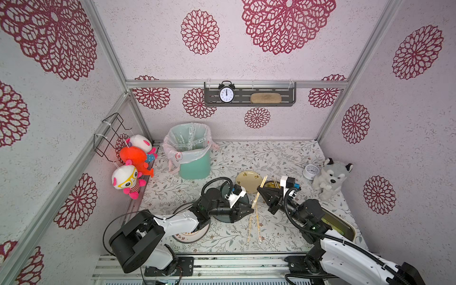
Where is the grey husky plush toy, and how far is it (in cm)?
(330, 180), 85.5 cm
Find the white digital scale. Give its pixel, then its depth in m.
(324, 212), 0.565 m
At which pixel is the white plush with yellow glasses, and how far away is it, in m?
(126, 178), 0.811 m
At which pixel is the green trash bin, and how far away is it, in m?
(188, 144), 0.923 m
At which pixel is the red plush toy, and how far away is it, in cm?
(137, 156), 92.4 cm
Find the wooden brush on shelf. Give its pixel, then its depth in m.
(255, 98), 0.925 m
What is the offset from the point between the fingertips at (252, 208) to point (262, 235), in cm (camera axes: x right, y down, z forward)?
6.0, 15.1, 8.8
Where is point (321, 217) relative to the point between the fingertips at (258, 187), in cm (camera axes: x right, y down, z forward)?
17.5, 7.3, -13.5
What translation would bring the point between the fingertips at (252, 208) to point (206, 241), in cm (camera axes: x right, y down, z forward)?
-20.1, 17.5, 7.2
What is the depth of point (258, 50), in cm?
83.2
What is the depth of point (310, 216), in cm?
57.5
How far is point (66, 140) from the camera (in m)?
0.620
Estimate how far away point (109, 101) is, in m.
0.849
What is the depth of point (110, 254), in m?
0.453
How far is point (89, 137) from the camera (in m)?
0.722
